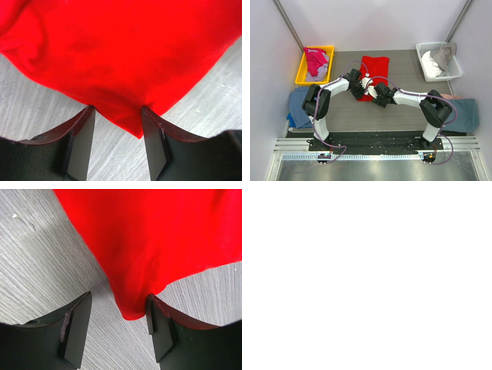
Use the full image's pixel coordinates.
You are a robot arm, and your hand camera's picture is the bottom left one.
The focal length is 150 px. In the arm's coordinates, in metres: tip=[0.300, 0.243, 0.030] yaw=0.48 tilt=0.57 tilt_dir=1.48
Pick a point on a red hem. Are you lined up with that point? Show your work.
Red hem: at (132, 306)
Where the gripper would land: (118, 295)
Offset right in the picture ~ 0.014 m
Offset up in the picture ~ -0.012 m
Picture right, in the arm's axes = (cos(yaw), sin(yaw)) = (cos(0.48), sin(0.48)) = (0.887, 0.462)
Picture up, in the arm's axes = (-sin(yaw), cos(yaw)) = (-0.462, 0.887)
Move = offset right * picture right + offset up * picture up = 0.014 * (0.887, 0.462) + (-0.012) * (-0.462, 0.887) = (0.018, -0.004) m
Goal = tip + move = (0.300, 0.243) + (0.018, -0.004) = (0.318, 0.239) m
Length of the move = sqrt(0.018**2 + (-0.004)**2) = 0.018 m
Lined up (within 0.02 m)? 0.018 < 0.02, so yes
